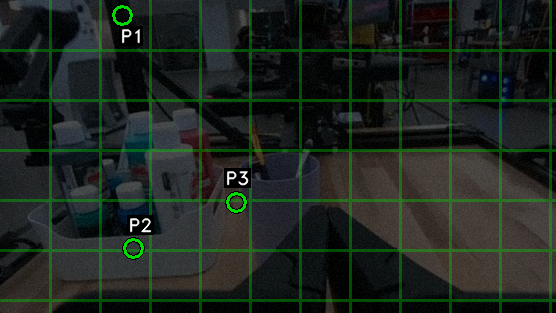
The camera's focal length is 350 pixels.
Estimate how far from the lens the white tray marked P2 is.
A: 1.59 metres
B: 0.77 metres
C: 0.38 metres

C: 0.38 metres

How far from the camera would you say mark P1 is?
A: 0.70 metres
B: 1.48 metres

A: 0.70 metres

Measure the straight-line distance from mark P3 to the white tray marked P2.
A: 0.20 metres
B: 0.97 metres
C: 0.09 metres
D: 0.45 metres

A: 0.20 metres

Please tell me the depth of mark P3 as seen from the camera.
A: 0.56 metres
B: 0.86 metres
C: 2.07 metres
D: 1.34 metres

A: 0.56 metres

